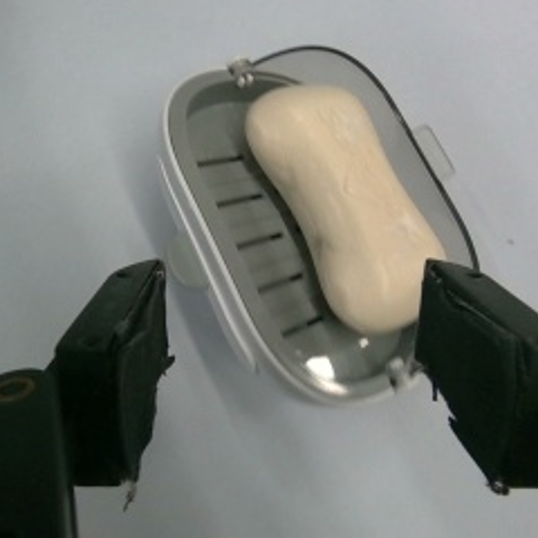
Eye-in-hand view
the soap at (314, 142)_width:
3.6 cm
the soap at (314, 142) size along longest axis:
8.9 cm
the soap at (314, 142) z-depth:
16.1 cm
